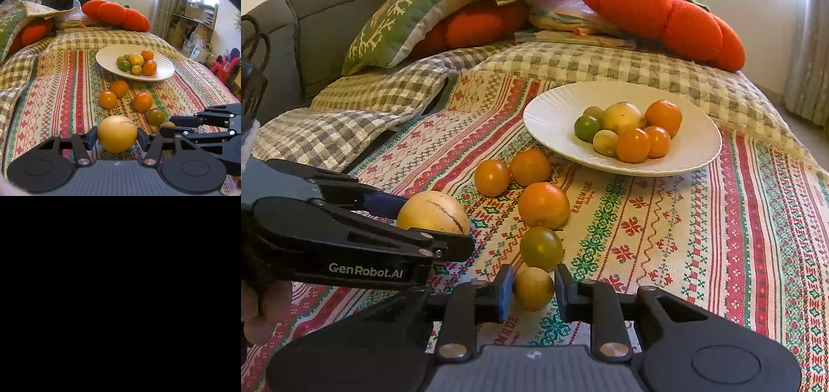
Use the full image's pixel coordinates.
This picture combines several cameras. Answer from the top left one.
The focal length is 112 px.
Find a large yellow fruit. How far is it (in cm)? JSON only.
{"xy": [117, 134], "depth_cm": 12.2}
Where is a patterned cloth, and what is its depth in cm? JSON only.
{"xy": [60, 90], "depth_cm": 24.0}
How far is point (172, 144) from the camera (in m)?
0.087
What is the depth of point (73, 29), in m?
0.402
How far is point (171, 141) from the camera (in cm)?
8.9
